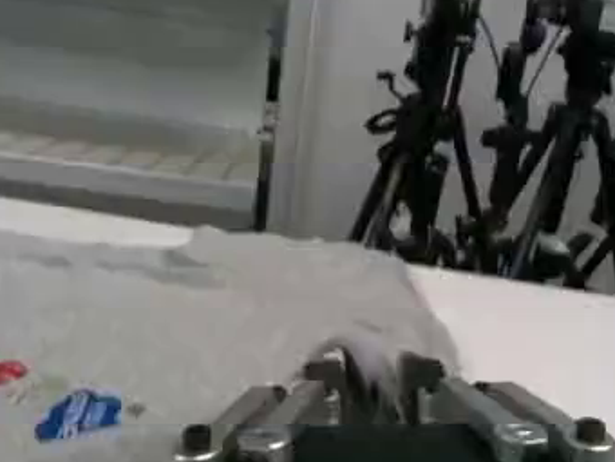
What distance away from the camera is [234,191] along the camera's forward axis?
0.921 metres

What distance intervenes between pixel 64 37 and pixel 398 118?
0.692 metres

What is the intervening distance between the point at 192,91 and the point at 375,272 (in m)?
0.879

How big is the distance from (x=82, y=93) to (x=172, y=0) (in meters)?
0.263

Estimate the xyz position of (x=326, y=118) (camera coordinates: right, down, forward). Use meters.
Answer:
(0.047, -0.256, 1.383)

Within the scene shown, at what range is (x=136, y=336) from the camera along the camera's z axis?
1.200ft

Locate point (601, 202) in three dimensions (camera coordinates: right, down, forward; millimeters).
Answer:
(575, -57, 1124)

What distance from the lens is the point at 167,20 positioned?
120.7cm

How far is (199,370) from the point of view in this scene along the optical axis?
33.8 cm

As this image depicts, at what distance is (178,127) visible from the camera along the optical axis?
1.217 meters

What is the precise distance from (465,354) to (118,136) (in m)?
0.886

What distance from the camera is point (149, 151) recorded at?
1.052 metres

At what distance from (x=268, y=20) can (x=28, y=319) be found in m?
0.946

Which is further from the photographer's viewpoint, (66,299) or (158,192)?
(158,192)

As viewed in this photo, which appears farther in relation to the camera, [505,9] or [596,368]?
[505,9]

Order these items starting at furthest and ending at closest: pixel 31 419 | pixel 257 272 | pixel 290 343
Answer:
pixel 257 272
pixel 290 343
pixel 31 419

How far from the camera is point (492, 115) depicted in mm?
1376

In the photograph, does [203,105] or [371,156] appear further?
[371,156]

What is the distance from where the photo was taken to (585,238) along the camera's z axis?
44.65 inches

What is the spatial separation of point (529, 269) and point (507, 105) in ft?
0.963

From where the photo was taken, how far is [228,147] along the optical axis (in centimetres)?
112.0

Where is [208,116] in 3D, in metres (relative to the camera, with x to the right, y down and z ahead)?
(-0.199, -0.233, 1.260)

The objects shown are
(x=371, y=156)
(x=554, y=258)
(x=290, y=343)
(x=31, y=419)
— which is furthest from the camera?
(x=371, y=156)
